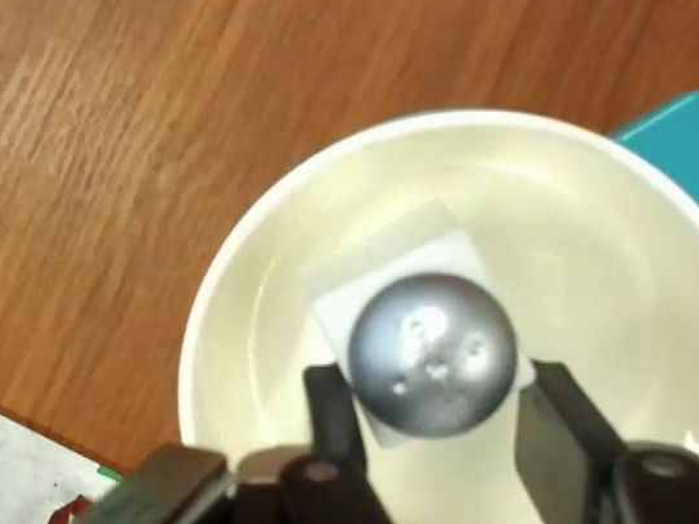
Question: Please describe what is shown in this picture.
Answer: A dark robotic gripper holds a square-bodied shaker with a domed, perforated metallic top over a round cream-coloured dish.

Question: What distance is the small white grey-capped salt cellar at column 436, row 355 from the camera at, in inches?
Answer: 6.2

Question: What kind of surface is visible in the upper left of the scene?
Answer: It is a brown surface with a wood-grain appearance.

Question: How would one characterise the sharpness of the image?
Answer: Somewhat soft and blurry.

